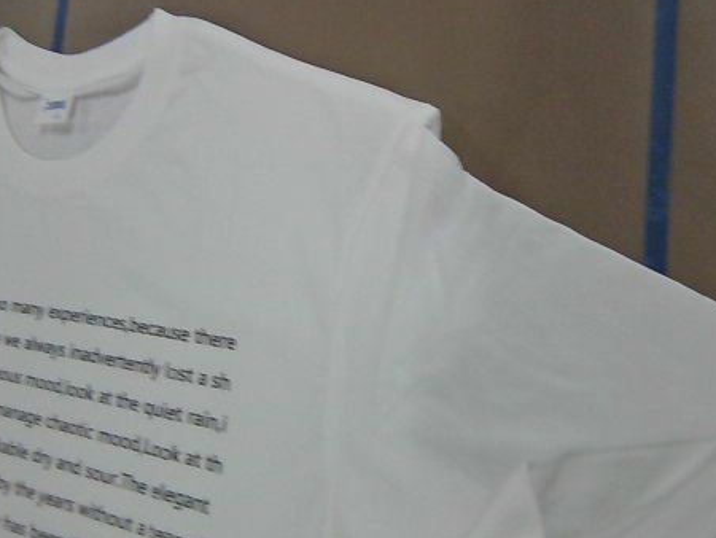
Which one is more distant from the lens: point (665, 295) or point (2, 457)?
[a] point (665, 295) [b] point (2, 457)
b
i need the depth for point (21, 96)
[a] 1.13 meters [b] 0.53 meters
b
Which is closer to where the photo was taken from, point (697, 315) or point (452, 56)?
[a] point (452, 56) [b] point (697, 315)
b
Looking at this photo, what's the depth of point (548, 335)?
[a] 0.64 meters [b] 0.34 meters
b
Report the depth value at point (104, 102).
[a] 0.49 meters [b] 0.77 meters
a
